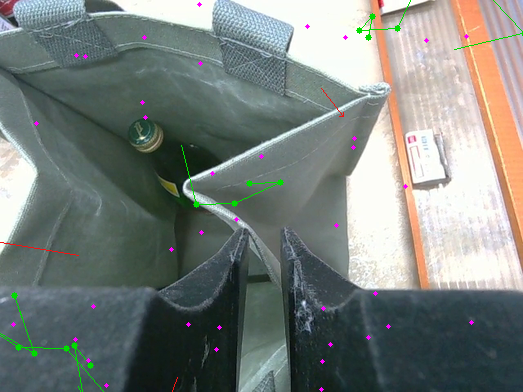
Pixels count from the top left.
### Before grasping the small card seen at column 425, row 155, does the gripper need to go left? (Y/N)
N

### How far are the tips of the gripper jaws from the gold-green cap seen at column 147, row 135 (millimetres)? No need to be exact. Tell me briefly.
It measures 179 mm.

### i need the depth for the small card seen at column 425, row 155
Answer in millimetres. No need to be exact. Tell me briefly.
I'd say 397 mm.

